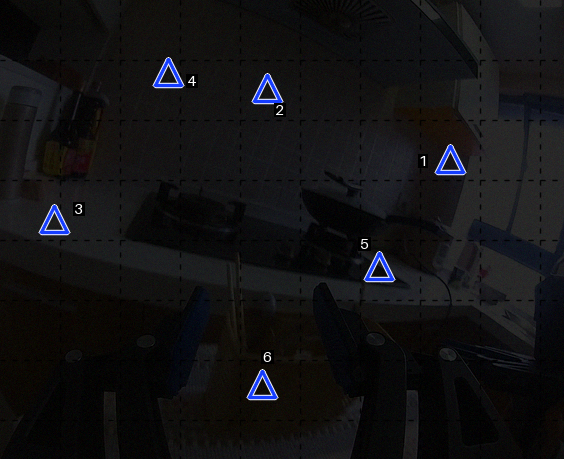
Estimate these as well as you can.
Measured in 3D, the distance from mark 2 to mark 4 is 36.2 cm.
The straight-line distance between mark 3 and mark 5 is 85.0 cm.
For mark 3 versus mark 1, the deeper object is mark 1.
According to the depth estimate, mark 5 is 78.2 cm from the camera.
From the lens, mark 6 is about 19.0 cm away.
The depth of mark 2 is 83.7 cm.
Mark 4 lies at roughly 68.6 cm from the camera.
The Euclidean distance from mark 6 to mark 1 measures 161.6 cm.
